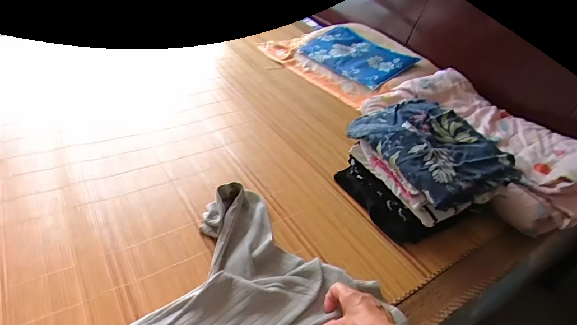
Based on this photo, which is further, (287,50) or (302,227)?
(287,50)

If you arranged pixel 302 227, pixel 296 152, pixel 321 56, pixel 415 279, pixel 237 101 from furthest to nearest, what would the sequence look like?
pixel 321 56 → pixel 237 101 → pixel 296 152 → pixel 302 227 → pixel 415 279

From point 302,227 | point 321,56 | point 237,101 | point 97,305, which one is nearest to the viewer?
point 97,305

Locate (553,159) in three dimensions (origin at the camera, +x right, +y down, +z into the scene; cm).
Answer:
(55.1, -0.6, 73.4)

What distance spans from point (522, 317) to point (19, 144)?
59.02 inches

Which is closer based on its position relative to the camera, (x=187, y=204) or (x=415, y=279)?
(x=415, y=279)

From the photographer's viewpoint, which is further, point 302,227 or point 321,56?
point 321,56

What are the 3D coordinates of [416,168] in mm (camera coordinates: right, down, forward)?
(215, 10, 592)

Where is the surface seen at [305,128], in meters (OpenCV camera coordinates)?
(0.047, -0.094, 0.977)

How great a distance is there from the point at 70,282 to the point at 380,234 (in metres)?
0.538

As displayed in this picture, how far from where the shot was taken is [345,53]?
1178mm

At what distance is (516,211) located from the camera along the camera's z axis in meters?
0.671

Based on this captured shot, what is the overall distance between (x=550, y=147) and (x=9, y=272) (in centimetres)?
104.5

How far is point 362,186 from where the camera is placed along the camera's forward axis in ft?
2.412

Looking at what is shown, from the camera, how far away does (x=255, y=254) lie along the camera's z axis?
1.974ft

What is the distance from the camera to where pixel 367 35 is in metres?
1.331

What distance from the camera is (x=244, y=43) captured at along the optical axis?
138.3cm

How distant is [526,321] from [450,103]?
29.61 inches

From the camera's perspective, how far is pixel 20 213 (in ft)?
2.094

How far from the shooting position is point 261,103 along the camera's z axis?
1.050 meters

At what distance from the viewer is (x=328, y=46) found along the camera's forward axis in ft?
4.174

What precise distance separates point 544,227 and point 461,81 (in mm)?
474

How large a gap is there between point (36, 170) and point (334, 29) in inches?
41.89
